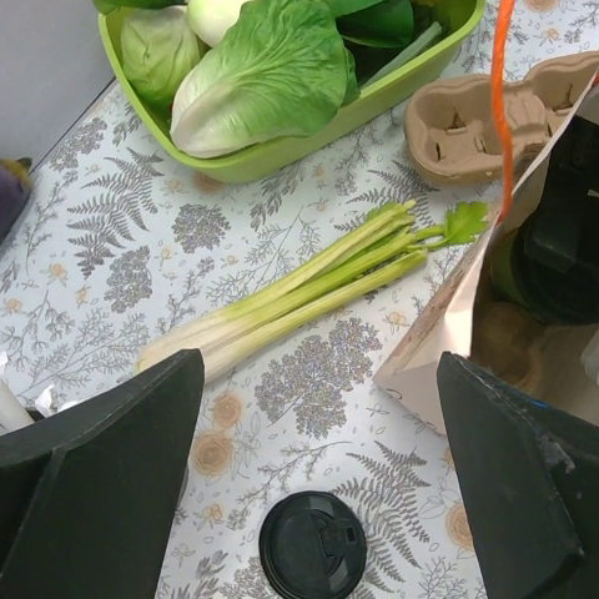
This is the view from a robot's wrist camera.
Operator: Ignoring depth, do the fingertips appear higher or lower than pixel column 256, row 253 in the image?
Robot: lower
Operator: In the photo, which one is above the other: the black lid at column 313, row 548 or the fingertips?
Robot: the fingertips
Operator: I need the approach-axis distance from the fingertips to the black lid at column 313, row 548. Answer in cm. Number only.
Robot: 2.3
